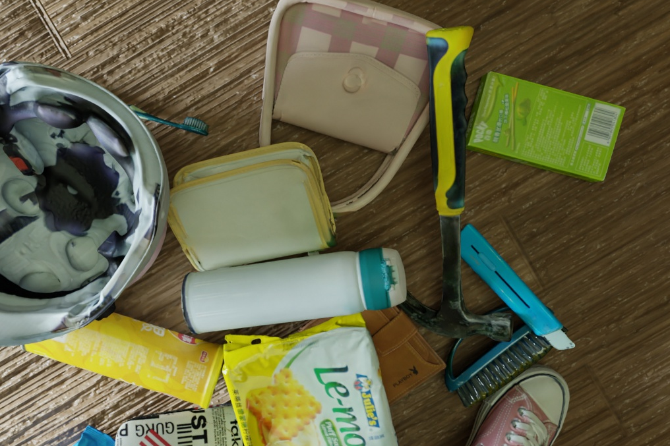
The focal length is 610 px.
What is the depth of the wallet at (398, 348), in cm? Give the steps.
Opposite edges: (367, 310), (394, 401)
Actual span across the view: about 10.6 cm
Span in pixels = sqrt((394 - 367)^2 + (401 - 310)^2) = 95 px
Depth = focal length * actual span / span in pixels = 610 * 10.6 / 95 = 68.1 cm
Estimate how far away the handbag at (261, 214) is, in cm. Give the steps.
Opposite edges: (169, 223), (325, 191)
Actual span across the view: about 17.3 cm
Span in pixels = sqrt((325 - 169)^2 + (223 - 191)^2) = 159 px
Depth = focal length * actual span / span in pixels = 610 * 17.3 / 159 = 66.4 cm
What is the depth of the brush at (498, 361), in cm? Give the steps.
Opposite edges: (447, 388), (532, 330)
Actual span across the view: about 11.4 cm
Span in pixels = sqrt((532 - 447)^2 + (388 - 330)^2) = 103 px
Depth = focal length * actual span / span in pixels = 610 * 11.4 / 103 = 67.5 cm
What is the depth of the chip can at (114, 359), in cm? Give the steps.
Opposite edges: (25, 345), (209, 404)
Actual span across the view: about 21.2 cm
Span in pixels = sqrt((209 - 25)^2 + (404 - 345)^2) = 193 px
Depth = focal length * actual span / span in pixels = 610 * 21.2 / 193 = 67.0 cm
